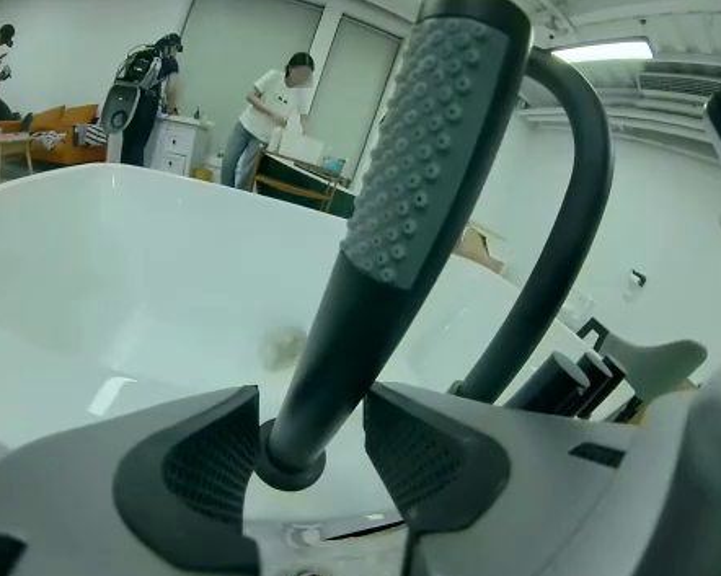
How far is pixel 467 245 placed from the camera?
90.93 inches

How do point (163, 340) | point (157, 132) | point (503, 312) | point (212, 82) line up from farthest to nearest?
point (212, 82) → point (157, 132) → point (503, 312) → point (163, 340)

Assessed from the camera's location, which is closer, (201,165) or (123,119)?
(123,119)

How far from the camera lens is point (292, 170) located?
195.1cm

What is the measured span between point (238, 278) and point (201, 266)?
12.1 centimetres

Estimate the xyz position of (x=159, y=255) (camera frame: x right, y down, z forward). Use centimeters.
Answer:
(-58.3, -9.1, 56.9)

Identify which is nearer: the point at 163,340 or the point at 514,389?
the point at 163,340

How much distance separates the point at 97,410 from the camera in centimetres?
33.6

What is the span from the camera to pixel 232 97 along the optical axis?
202.5 centimetres

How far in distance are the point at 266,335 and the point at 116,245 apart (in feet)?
1.749

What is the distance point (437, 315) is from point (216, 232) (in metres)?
0.848

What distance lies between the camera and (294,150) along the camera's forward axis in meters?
1.647

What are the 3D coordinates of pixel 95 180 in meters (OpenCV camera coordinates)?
(-0.672, -0.278, 0.378)

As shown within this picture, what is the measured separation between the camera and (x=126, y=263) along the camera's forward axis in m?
0.510

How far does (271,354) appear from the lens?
71.8cm

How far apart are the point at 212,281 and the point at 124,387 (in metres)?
0.388

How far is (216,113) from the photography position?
2043mm

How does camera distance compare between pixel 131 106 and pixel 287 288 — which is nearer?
pixel 287 288

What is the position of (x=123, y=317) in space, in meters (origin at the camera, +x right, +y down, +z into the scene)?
(-0.670, 0.098, 0.509)

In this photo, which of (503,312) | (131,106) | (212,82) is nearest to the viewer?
(503,312)

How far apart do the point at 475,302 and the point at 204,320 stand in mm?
984

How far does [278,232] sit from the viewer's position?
27.31 inches

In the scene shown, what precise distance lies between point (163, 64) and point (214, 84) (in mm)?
829
